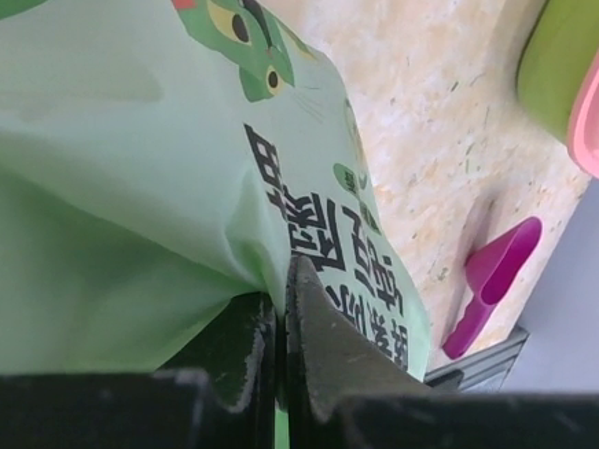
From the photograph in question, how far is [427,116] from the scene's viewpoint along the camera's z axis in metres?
0.475

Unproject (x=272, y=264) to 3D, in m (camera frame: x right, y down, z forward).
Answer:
(-0.005, 0.008, 0.115)

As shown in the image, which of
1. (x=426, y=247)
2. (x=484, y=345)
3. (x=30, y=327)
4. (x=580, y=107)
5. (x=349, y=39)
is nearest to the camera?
(x=30, y=327)

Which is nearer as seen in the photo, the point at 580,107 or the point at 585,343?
the point at 580,107

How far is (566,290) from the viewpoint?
944 millimetres

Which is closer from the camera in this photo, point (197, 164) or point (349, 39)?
point (197, 164)

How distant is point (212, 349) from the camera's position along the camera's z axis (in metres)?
0.088

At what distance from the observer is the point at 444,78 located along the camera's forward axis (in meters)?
0.464

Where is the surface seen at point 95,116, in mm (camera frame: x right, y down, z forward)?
(-38, -20, 107)

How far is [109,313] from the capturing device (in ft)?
0.369

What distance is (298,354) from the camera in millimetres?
88

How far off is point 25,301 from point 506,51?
49.0 cm

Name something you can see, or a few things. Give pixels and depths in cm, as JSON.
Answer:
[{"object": "light green printed bag", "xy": [35, 181], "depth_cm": 10.5}]

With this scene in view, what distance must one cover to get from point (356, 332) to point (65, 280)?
0.055 m

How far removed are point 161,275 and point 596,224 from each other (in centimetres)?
92.2

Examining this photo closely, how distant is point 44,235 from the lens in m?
0.108

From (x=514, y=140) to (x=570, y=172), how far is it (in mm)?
209

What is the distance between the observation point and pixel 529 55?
51.9cm
